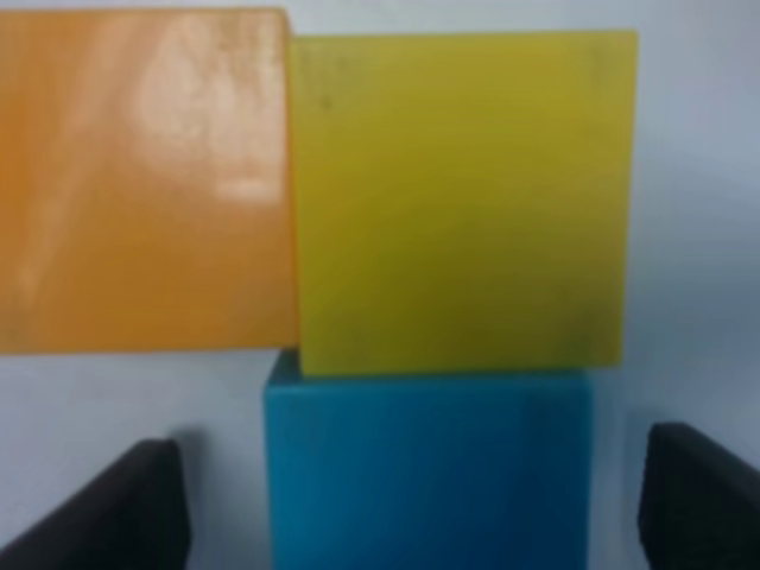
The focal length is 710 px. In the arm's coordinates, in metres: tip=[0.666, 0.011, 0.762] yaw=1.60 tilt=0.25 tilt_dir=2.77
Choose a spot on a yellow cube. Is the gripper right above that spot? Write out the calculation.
Yellow cube: at (463, 202)
Where the gripper would land: (405, 473)
Gap right in the image ≈ 0.004 m
Gap up in the image ≈ 0.046 m
Image right, in the arm's axes = (cos(yaw), sin(yaw)) = (cos(1.60), sin(1.60)) = (-0.029, 1.000)
Image up, in the arm's axes = (-sin(yaw), cos(yaw)) = (-1.000, -0.029)
Move = gap right × image right + gap up × image up = 0.004 × (-0.029, 1.000) + 0.046 × (-1.000, -0.029) = (-0.046, 0.003) m
Goal = tip + move = (0.666, 0.011) + (-0.046, 0.003) = (0.620, 0.014) m
Distance to move = √((-0.046)² + 0.003²) = 0.046 m
Lined up (within 0.02 m)? 0.046 ≥ 0.02, so no
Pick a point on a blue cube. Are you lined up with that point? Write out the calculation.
Blue cube: at (428, 469)
Where the gripper would land: (405, 473)
Gap right in the image ≈ -0.001 m
Gap up in the image ≈ 0.011 m
Image right, in the arm's axes = (cos(yaw), sin(yaw)) = (cos(1.60), sin(1.60)) = (-0.029, 1.000)
Image up, in the arm's axes = (-sin(yaw), cos(yaw)) = (-1.000, -0.029)
Move = gap right × image right + gap up × image up = -0.001 × (-0.029, 1.000) + 0.011 × (-1.000, -0.029) = (-0.011, -0.001) m
Goal = tip + move = (0.666, 0.011) + (-0.011, -0.001) = (0.655, 0.010) m
Distance to move = √((-0.011)² + (-0.001)²) = 0.011 m
Lined up (within 0.02 m)? 0.011 < 0.02, so yes
